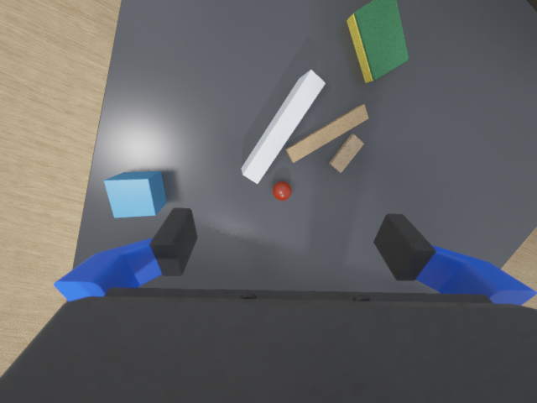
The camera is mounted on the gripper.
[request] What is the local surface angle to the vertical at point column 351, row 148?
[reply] approximately 89°
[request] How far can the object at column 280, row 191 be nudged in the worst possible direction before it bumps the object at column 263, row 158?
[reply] approximately 3.6 centimetres
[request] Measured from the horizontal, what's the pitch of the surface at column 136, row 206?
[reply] approximately 0°
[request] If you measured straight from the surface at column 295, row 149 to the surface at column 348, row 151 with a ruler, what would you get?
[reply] approximately 10.0 centimetres
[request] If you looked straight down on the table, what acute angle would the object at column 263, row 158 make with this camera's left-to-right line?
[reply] approximately 55°
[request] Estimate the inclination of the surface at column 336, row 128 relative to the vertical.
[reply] approximately 90°
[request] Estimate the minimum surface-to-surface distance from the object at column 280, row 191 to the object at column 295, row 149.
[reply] approximately 3.6 centimetres
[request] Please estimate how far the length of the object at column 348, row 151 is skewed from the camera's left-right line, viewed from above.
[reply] approximately 54°
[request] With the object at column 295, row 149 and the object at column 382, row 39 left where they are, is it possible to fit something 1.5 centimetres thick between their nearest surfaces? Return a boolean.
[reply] true
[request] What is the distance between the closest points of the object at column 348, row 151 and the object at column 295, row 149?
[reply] approximately 1.1 centimetres
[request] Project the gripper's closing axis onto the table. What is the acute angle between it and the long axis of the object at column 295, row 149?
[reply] approximately 31°
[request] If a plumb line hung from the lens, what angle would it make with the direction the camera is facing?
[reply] approximately 22°
